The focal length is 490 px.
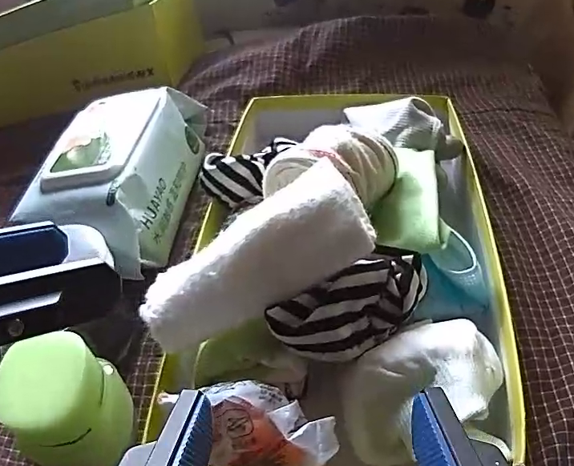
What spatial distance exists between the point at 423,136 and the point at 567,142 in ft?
0.528

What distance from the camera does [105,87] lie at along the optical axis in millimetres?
473

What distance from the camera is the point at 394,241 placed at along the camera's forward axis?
0.241 m

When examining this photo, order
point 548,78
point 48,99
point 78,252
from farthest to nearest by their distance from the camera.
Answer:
point 548,78 > point 48,99 > point 78,252

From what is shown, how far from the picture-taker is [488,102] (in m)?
0.397

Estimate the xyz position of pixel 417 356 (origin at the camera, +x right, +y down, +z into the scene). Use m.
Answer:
(0.051, 0.048, 0.184)

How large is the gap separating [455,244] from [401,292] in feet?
0.153

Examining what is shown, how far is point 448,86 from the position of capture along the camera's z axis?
42.3 centimetres

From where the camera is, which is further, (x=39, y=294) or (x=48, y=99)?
(x=48, y=99)

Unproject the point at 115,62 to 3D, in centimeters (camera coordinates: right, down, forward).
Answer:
(-17.1, -17.3, 45.4)

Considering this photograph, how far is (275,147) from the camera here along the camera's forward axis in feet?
1.000

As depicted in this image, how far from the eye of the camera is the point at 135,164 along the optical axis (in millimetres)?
285

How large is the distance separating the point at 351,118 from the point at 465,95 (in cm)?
14.1

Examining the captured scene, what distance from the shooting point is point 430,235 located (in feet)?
0.755

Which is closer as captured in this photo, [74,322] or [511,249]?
[74,322]

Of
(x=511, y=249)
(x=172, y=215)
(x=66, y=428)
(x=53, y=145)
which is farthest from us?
(x=53, y=145)

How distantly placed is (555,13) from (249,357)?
1.967ft

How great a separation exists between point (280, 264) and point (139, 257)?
0.105 metres

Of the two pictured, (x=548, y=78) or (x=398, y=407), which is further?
(x=548, y=78)

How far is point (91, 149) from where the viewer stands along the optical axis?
0.293 metres

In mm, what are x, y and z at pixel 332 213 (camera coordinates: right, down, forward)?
(18, -8, 196)

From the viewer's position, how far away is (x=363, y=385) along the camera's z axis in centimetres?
18.7

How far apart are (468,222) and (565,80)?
438 mm
